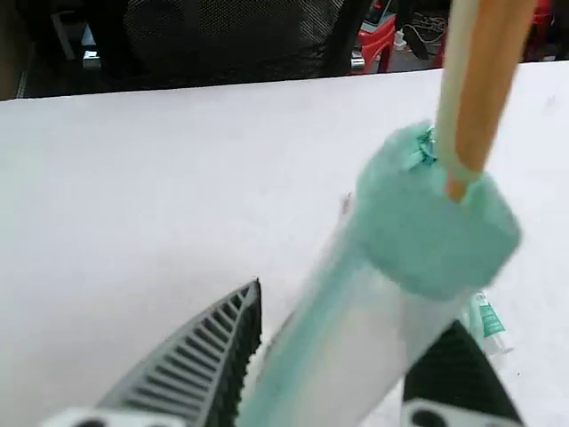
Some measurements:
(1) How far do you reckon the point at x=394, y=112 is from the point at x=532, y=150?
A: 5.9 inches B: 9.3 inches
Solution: A
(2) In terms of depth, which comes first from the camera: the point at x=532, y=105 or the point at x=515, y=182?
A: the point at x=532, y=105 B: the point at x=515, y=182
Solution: B
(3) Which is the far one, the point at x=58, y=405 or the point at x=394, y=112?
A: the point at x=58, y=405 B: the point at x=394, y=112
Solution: B
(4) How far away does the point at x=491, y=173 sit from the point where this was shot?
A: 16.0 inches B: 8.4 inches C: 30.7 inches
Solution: A
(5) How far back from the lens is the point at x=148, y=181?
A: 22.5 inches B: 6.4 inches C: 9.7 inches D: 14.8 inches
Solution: D
